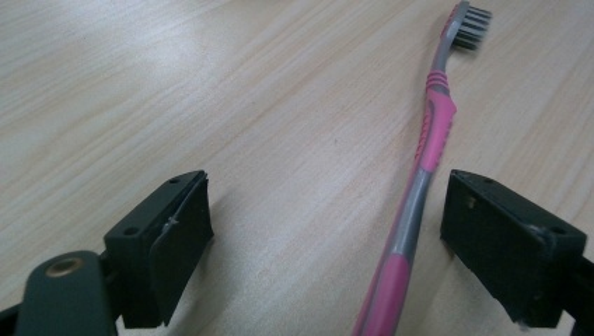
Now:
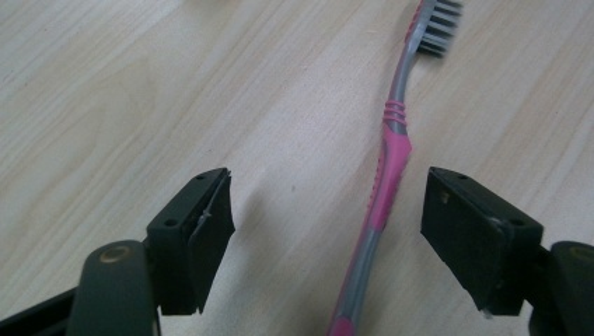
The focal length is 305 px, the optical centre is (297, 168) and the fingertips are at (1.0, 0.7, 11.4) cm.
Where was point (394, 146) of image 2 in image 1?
[440, 105]
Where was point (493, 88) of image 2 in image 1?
[526, 79]
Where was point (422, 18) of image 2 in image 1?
[458, 16]
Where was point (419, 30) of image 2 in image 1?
[456, 22]
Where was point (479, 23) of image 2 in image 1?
[505, 33]
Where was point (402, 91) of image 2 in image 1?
[443, 65]
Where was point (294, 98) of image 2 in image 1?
[339, 70]
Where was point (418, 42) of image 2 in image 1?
[455, 31]
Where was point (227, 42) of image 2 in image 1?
[279, 25]
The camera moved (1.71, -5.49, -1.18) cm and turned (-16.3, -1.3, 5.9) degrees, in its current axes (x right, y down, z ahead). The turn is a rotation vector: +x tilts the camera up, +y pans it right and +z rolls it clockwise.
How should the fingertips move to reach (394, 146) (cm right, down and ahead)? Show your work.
In image 1: (440, 105)
Lens distortion: small
With the camera's turn undone = (440, 105) rotated by (16.3, 1.3, -5.9) degrees = (453, -13)
Parallax in y = -13 - 146 = -159 px
Pixels from centre = -13 - 168 = -181 px
Depth = (focal length × move down - pixels from centre × move ahead) / parallax = (305 × (-5.49) - (-181) × (-1.18)) / (-159) = (-1674.45 - 213.58) / (-159) = -1888.03 / (-159) = 11.9 cm
Right of the camera = (x - centre x) × depth / focal length = (394 - 297) × 11.9 / 305 = 3.8 cm
Down from the camera = (y - centre y) × depth / focal length = (146 - 168) × 11.9 / 305 = -0.9 cm
From the fingertips = (right, down, depth) - fingertips = (3.8, -0.9, 11.9) - (1.0, 0.7, 11.4) = (2.8, -1.6, 0.5) cm
Between the fingers? maybe
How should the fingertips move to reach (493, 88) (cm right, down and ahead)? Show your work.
In image 1: (526, 79)
Lens distortion: small
With the camera's turn undone = (526, 79) rotated by (16.3, 1.3, -5.9) degrees = (557, -59)
Parallax in y = -59 - 88 = -147 px
Pixels from centre = -59 - 168 = -227 px
Depth = (focal length × move down - pixels from centre × move ahead) / parallax = (305 × (-5.49) - (-227) × (-1.18)) / (-147) = (-1674.45 - 267.86) / (-147) = -1942.31 / (-147) = 13.2 cm
Right of the camera = (x - centre x) × depth / focal length = (493 - 297) × 13.2 / 305 = 8.5 cm
Down from the camera = (y - centre y) × depth / focal length = (88 - 168) × 13.2 / 305 = -3.5 cm
From the fingertips = (right, down, depth) - fingertips = (8.5, -3.5, 13.2) - (1.0, 0.7, 11.4) = (7.5, -4.2, 1.8) cm
Between the fingers? no
